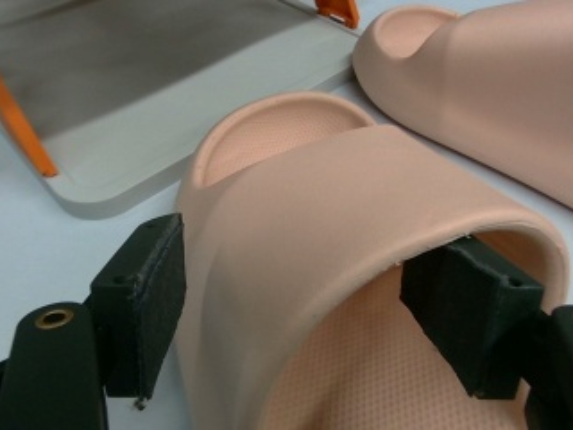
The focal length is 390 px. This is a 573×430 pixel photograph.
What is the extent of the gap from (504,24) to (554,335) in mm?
177

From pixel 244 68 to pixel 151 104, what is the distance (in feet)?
0.217

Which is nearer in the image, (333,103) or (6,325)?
(6,325)

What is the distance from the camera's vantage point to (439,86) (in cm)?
20.7

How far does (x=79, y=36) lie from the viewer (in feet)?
0.844

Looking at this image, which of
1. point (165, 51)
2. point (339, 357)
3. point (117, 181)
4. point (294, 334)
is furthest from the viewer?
point (165, 51)

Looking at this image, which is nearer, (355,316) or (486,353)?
(486,353)

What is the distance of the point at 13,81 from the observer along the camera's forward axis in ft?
0.713

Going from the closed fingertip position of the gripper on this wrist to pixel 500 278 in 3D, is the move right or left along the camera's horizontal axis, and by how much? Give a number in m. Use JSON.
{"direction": "right", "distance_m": 0.033}

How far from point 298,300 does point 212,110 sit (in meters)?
0.173

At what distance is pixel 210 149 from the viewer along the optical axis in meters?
0.164

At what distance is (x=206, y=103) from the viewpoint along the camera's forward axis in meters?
0.222

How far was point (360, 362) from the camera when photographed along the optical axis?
10.6 cm

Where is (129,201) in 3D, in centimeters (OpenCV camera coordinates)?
(-7.3, -0.6, 17.7)

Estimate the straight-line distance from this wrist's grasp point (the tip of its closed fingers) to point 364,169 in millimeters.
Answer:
36

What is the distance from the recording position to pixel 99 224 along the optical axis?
17.1 centimetres

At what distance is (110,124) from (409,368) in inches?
7.20

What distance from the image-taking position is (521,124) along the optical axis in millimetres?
193

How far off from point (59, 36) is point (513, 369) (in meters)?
0.308

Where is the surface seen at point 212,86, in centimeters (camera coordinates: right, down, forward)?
(-4.5, -7.8, 23.2)

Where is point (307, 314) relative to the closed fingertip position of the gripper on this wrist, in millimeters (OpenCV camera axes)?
(1, 10, -46)

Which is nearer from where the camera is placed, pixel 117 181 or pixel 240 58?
pixel 117 181

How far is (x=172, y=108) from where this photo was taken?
21.6cm

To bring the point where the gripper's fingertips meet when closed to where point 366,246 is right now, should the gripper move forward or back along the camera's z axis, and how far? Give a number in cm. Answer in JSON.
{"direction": "back", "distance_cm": 4.6}

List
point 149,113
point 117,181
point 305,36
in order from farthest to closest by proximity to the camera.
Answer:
point 305,36 > point 149,113 > point 117,181

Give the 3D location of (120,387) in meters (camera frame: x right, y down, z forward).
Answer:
(-0.030, 0.031, 0.067)
